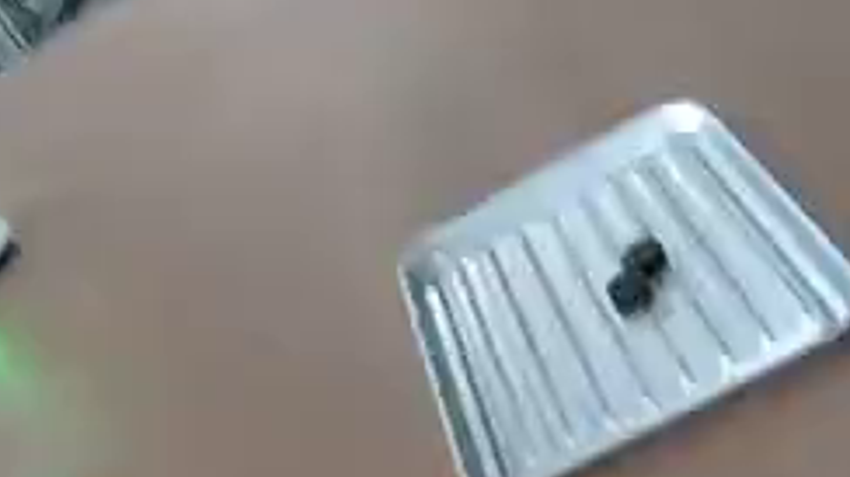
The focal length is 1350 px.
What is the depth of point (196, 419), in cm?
81.9
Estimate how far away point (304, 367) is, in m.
0.799
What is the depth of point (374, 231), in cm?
88.5
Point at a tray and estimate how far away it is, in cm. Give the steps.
Location: (548, 360)
Edges: (431, 382), (795, 200)
Size in pixels = sqrt((795 - 431)**2 + (382 - 200)**2) = 407 px
True size ~ 20.0 cm
Distance = focal length * true size / size in pixels = 1350 * 20.0 / 407 = 66.3 cm
